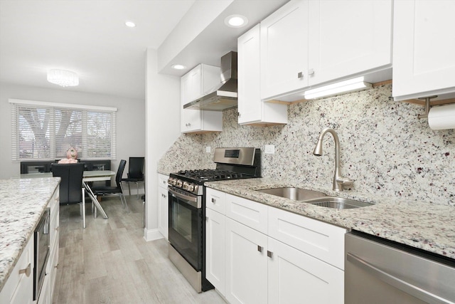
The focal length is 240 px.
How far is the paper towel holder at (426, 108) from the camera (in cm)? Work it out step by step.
Edges: (430, 96), (420, 119)
True span ≈ 11.8 cm
Apparent span = √((430 - 420)² + (119 - 96)²) = 25 px
Depth = focal length · true span / apparent span = 240 · 11.8 / 25 = 113.3 cm
